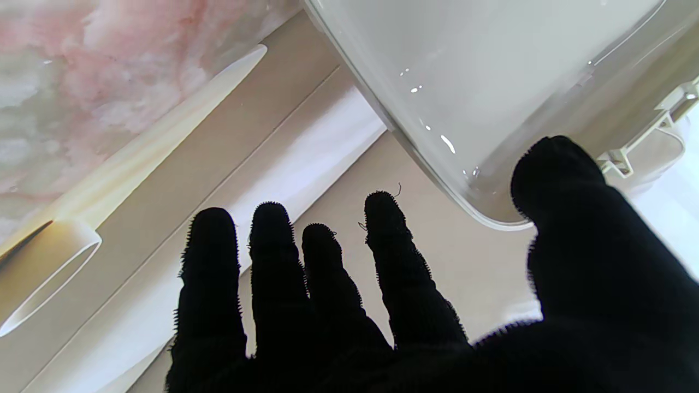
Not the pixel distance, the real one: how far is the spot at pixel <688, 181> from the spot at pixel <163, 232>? 495 mm.
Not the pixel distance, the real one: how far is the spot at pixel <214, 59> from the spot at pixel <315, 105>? 103 mm.
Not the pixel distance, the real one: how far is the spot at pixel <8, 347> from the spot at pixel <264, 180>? 264 mm.
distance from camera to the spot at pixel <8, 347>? 253 mm.
